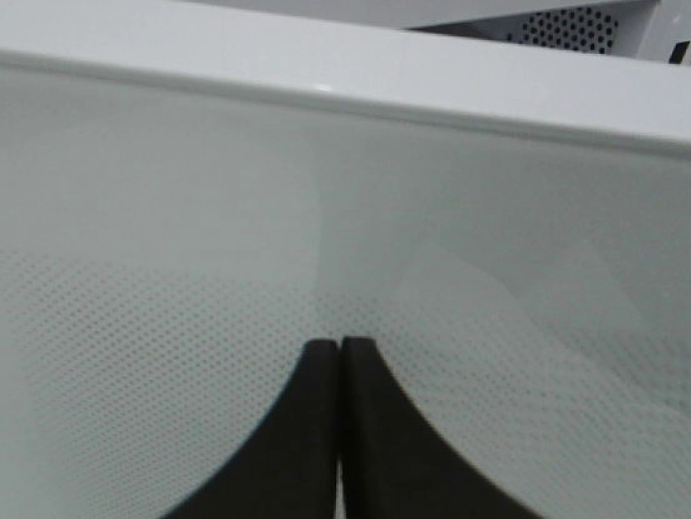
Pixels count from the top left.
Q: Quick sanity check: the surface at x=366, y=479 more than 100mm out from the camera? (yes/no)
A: no
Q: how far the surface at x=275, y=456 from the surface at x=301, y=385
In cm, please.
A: 2cm
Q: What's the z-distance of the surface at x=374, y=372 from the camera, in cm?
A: 10cm
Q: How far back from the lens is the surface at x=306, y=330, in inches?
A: 5in
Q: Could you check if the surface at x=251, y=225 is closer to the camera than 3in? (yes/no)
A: no
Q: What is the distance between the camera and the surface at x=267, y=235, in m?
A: 0.11m
